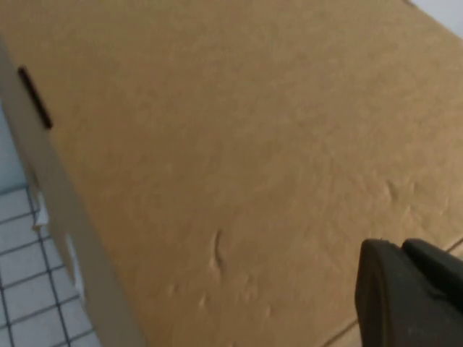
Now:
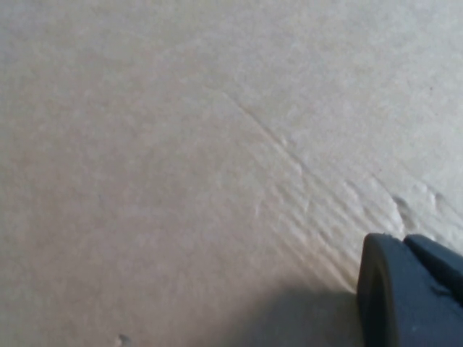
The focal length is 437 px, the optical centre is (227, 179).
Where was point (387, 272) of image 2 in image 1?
on the gripper
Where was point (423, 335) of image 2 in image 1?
on the gripper
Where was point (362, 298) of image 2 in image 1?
on the gripper
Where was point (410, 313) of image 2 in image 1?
on the gripper
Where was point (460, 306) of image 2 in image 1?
on the gripper
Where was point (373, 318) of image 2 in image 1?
on the gripper
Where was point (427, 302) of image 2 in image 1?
on the gripper
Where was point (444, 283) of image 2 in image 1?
on the gripper
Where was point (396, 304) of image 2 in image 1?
on the gripper
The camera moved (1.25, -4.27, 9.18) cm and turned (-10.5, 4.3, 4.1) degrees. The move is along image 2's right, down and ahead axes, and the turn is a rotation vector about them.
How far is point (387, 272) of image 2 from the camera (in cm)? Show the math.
Same point in image 1: it moves with the camera, so can't triangulate
Estimated depth ≈ 9.4 cm
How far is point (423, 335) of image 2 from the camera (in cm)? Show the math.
Same point in image 1: it moves with the camera, so can't triangulate
Estimated depth ≈ 7.1 cm
